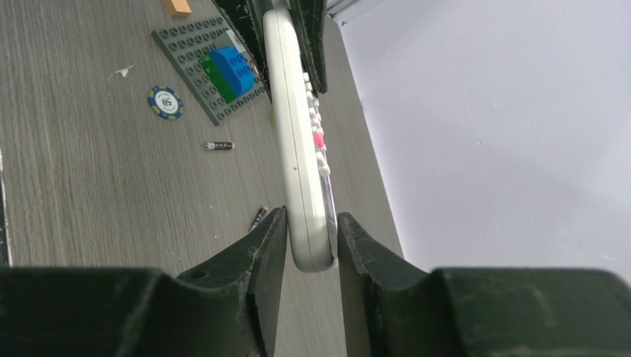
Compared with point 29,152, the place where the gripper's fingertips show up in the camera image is lower.
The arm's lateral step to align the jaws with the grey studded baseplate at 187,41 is 6.3 inches to the left.
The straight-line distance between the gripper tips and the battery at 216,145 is 10.8 inches.
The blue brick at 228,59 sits 12.2 inches from the gripper's fingertips.
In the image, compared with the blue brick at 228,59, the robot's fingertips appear lower.
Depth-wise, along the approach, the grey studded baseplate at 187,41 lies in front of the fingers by 11.9 inches.
